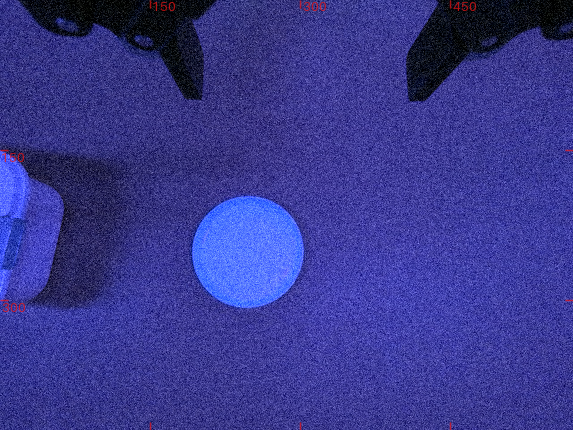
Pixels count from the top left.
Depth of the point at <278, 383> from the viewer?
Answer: 0.572 metres
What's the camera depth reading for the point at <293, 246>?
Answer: 0.596 metres
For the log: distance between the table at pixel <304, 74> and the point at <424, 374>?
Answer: 0.575 metres
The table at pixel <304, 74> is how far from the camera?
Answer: 0.654 metres
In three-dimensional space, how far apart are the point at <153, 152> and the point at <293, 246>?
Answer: 0.300 metres
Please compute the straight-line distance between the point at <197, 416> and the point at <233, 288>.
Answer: 0.210 metres
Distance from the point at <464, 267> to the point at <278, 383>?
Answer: 0.383 metres
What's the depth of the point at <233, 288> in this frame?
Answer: 0.583 metres
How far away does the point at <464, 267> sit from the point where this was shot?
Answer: 0.618 metres
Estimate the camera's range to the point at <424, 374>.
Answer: 0.587 metres
